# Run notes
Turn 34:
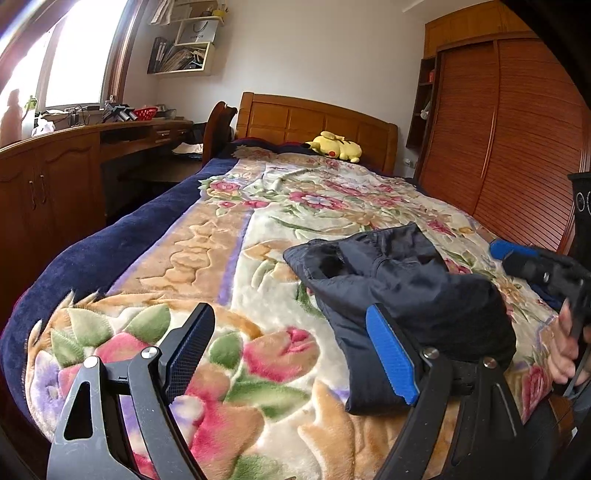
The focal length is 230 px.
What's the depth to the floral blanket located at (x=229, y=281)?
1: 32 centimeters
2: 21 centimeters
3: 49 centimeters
1
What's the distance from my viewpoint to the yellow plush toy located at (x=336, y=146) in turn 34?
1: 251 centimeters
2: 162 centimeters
2
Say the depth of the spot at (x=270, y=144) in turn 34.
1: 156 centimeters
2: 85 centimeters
1
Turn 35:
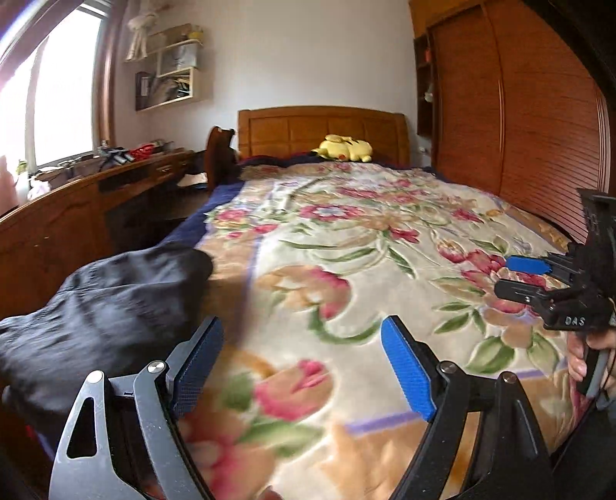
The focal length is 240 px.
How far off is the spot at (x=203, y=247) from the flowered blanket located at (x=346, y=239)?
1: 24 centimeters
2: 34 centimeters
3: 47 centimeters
2
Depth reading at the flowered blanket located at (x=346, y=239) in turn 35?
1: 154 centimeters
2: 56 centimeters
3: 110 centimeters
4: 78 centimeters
2
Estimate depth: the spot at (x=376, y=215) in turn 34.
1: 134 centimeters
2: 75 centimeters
2
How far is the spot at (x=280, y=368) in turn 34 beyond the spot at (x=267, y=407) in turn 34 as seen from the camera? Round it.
4 centimeters
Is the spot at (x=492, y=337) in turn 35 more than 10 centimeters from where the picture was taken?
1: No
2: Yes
2
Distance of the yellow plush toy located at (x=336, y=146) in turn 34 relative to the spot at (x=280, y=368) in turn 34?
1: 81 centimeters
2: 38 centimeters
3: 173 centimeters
3
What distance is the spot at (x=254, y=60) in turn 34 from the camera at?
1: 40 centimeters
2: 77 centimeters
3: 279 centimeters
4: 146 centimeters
4
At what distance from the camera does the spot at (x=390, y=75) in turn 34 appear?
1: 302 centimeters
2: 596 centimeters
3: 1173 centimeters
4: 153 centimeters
4
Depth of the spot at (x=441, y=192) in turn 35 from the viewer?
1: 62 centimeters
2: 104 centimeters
2
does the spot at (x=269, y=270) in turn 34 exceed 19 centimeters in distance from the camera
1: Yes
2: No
1
